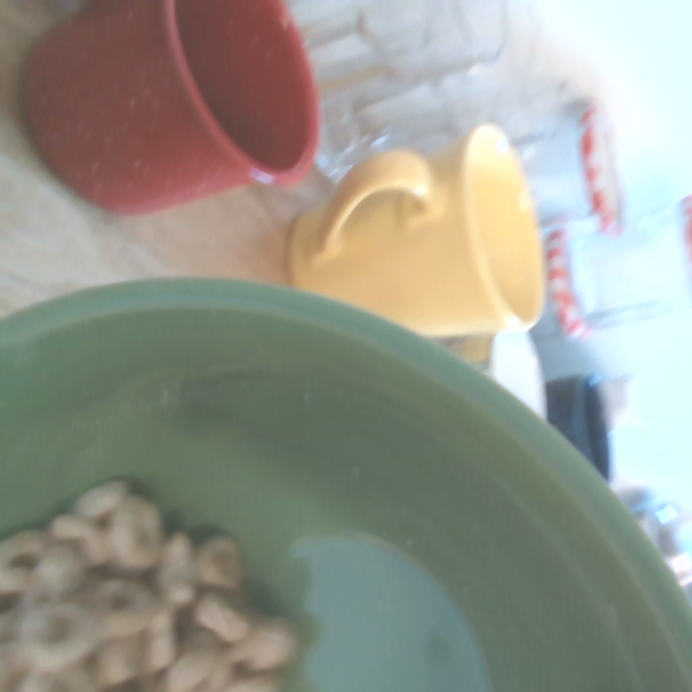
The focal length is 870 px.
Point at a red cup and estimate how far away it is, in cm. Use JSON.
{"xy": [165, 100], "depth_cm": 29.5}
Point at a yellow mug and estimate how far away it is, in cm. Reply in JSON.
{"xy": [424, 245], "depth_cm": 38.6}
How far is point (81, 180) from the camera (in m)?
0.320
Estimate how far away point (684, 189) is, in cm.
53.5
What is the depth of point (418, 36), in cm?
48.4
